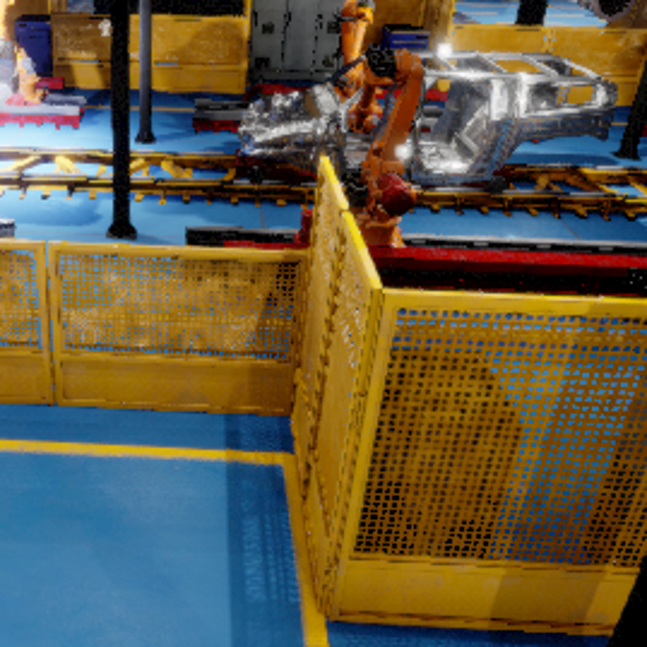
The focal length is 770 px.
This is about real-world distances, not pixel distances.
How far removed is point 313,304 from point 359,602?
2.01 m

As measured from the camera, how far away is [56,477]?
18.0ft

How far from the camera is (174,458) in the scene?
232 inches

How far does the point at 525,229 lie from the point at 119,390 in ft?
21.1

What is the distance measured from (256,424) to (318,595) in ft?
5.79

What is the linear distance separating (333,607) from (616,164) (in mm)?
10760

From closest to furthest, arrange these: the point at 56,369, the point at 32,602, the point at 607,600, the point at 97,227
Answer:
1. the point at 32,602
2. the point at 607,600
3. the point at 56,369
4. the point at 97,227

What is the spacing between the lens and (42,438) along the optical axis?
5.82 meters

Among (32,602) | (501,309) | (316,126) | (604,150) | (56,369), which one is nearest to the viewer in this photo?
(501,309)

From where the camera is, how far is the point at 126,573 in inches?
192

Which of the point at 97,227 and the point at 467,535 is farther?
the point at 97,227

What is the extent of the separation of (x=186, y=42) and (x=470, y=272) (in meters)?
9.43

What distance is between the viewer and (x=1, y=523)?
503cm

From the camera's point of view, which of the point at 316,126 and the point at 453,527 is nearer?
the point at 453,527

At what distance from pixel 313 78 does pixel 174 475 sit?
1336 centimetres

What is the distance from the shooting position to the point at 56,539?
4995mm

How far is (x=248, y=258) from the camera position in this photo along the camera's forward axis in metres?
5.75

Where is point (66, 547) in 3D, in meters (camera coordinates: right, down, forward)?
(-1.74, 1.49, 4.96)

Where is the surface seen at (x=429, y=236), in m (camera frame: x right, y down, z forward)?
(1.10, -1.01, 9.19)

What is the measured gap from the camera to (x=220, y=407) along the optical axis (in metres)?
6.42

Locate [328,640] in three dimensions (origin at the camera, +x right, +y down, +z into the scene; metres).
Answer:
(-0.03, 1.86, 4.73)

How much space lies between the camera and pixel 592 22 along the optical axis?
89.5 ft

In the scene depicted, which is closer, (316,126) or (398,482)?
(398,482)
